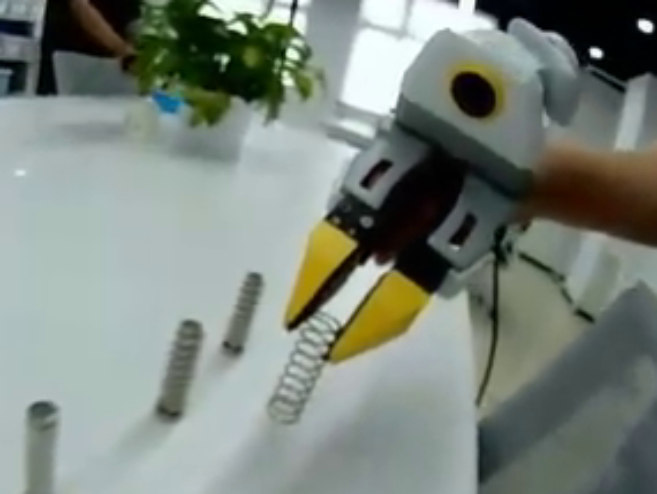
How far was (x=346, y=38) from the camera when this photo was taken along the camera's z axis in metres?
4.875

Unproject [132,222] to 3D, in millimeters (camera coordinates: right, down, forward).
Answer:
(-203, -28, 483)

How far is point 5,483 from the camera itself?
15.7 centimetres

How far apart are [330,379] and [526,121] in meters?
0.217

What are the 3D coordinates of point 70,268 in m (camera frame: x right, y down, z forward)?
(-0.204, 0.014, 0.351)

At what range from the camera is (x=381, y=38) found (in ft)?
15.839

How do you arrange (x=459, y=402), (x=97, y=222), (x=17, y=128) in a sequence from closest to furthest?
(x=459, y=402) → (x=97, y=222) → (x=17, y=128)

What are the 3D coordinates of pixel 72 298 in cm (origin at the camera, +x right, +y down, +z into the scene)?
(-18.0, 3.5, 31.1)

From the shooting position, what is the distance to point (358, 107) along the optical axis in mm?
4944

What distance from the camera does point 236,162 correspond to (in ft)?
3.115

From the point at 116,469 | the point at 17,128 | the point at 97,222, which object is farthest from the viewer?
the point at 17,128

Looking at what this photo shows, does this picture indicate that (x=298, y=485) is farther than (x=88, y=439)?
Yes

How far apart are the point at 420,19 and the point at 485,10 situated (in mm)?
721

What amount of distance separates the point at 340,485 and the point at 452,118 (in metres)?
0.196

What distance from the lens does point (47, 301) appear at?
297 millimetres

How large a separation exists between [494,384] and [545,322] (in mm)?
1604

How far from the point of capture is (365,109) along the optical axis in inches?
192.50

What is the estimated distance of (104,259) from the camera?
38.5 cm

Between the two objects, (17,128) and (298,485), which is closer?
(298,485)

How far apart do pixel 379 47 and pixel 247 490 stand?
5169 millimetres

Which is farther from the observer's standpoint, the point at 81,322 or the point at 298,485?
the point at 81,322

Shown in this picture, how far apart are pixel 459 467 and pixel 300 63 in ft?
2.777

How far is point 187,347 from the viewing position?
0.738 ft
